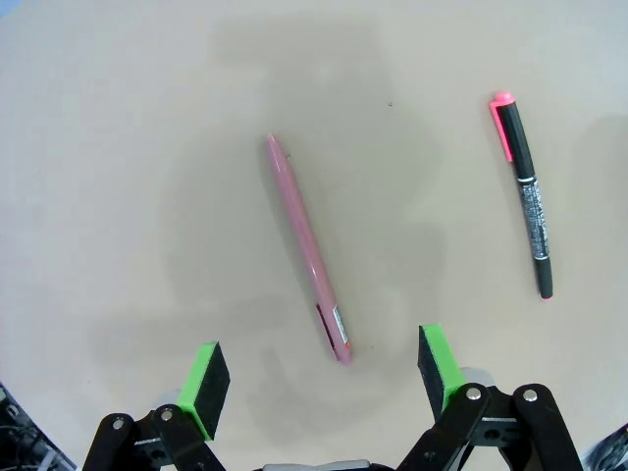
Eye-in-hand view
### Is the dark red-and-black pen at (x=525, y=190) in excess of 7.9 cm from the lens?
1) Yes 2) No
1

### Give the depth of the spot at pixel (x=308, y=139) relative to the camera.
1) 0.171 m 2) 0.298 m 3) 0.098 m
1

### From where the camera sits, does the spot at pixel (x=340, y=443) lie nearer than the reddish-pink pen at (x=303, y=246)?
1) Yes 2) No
2

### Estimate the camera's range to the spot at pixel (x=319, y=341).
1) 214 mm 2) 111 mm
1

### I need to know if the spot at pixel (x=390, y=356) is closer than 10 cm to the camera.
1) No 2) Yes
1

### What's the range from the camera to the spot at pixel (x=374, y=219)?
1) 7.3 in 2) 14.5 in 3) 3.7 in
1

